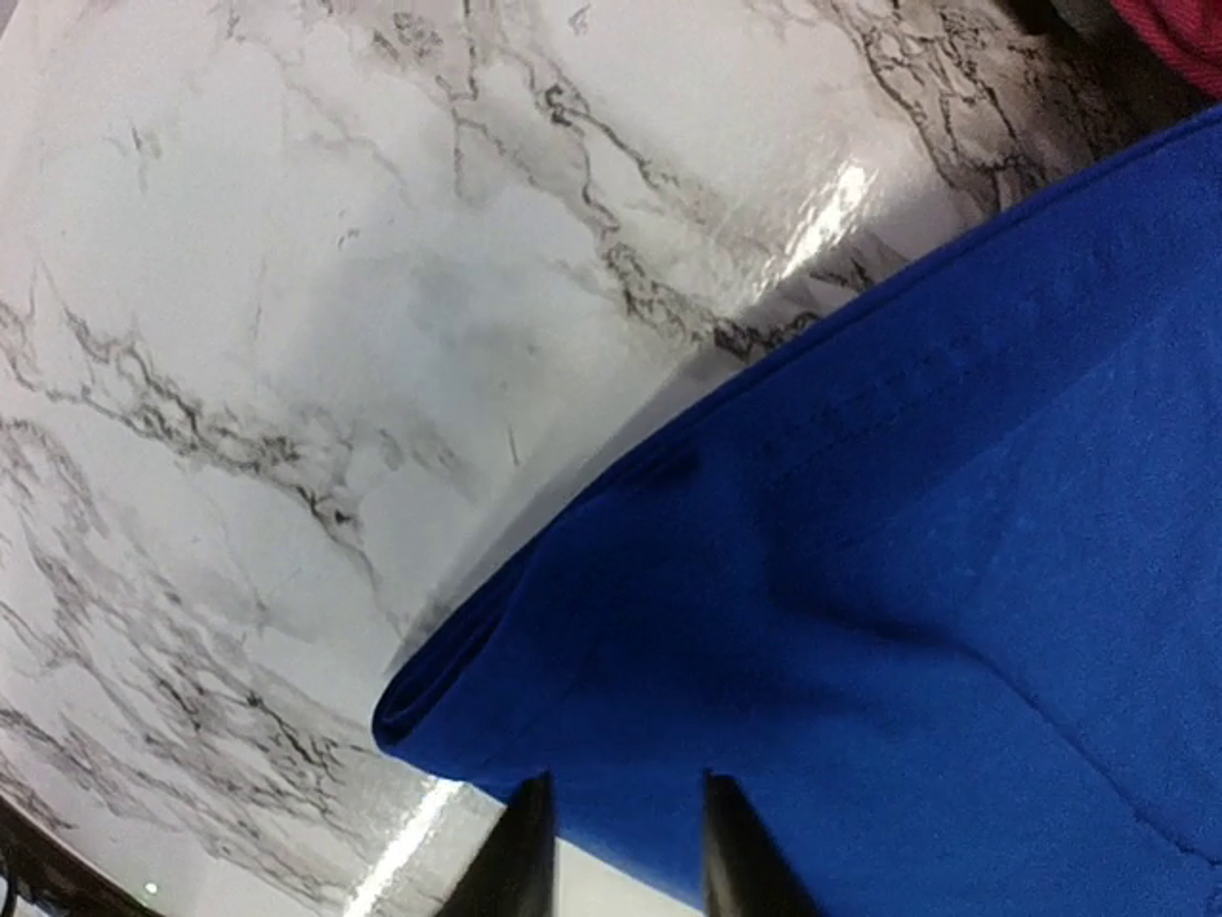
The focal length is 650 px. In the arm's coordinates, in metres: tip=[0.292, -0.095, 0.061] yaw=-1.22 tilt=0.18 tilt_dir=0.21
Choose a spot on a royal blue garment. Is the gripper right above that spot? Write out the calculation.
Royal blue garment: at (902, 587)
Where the gripper would land: (623, 659)
Offset right in the image ~ 0.065 m
Offset up in the image ~ 0.012 m
Image right, in the arm's axes = (cos(yaw), sin(yaw)) = (cos(-1.22), sin(-1.22)) = (0.344, -0.939)
Image up, in the arm's axes = (-sin(yaw), cos(yaw)) = (0.939, 0.344)
Move = offset right * image right + offset up * image up = 0.065 * (0.344, -0.939) + 0.012 * (0.939, 0.344) = (0.034, -0.057) m
Goal = tip + move = (0.292, -0.095) + (0.034, -0.057) = (0.326, -0.152) m
Distance to move = sqrt(0.034**2 + (-0.057)**2) = 0.066 m
Lined up (within 0.02 m)? 0.066 >= 0.02, so no
